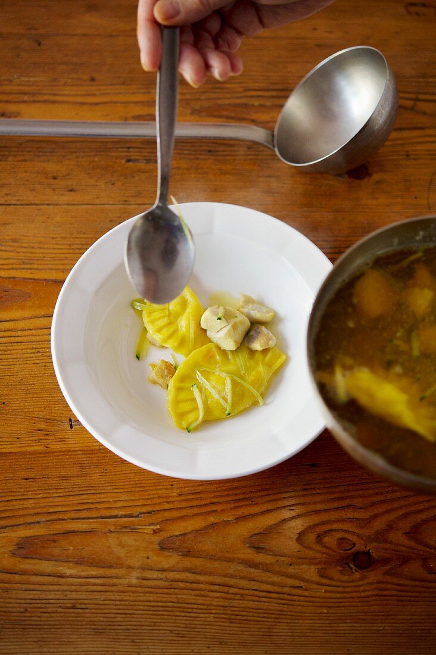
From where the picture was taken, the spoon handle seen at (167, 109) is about 0.53 m away.
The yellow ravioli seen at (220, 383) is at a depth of 0.57 m.
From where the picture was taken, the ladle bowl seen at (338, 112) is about 0.66 m away.
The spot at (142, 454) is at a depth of 0.52 m.
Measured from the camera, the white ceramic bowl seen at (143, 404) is 0.58 m away.
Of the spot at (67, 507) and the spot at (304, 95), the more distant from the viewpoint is the spot at (304, 95).
